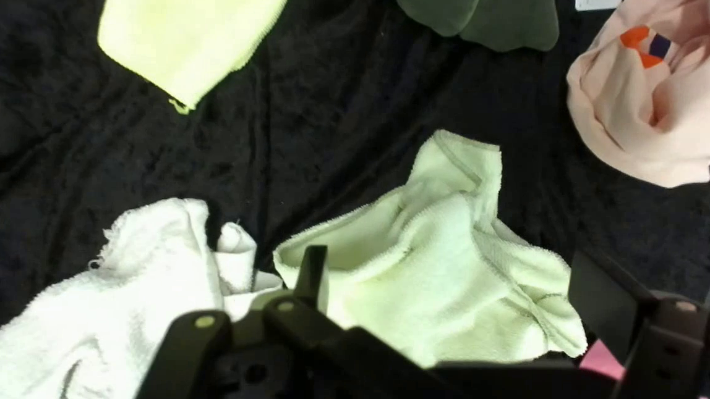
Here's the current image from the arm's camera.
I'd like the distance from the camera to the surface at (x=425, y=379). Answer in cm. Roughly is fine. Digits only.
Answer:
8
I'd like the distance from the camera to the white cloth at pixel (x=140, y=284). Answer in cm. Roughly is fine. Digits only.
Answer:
32
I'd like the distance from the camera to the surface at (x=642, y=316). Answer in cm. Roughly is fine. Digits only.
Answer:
12
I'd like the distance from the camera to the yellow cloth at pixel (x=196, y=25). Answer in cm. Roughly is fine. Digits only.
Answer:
29
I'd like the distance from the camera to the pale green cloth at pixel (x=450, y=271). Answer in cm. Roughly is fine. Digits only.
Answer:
29
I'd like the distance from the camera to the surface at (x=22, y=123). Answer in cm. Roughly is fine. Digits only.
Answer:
34
